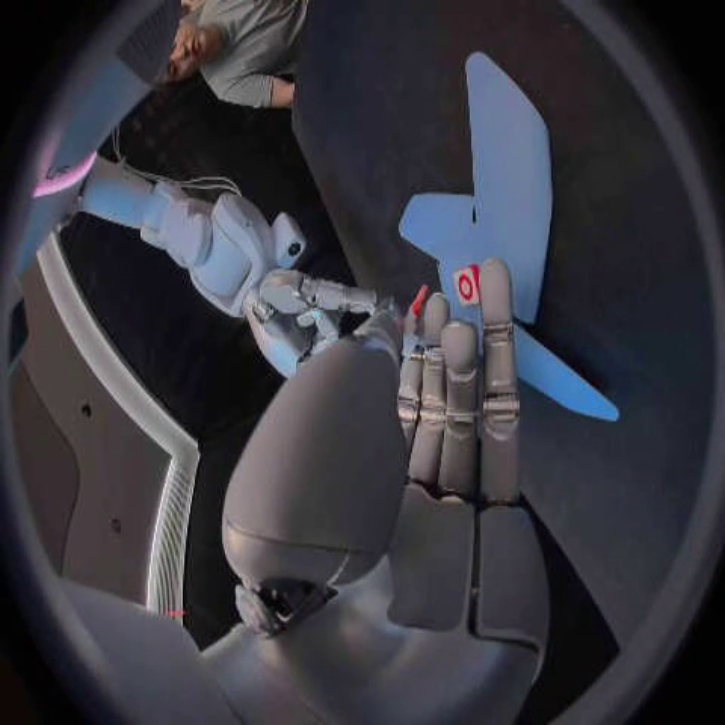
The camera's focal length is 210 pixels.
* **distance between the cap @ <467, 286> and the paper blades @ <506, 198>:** 7 cm
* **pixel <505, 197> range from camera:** 9 cm
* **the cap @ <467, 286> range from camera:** 15 cm
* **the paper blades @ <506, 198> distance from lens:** 9 cm
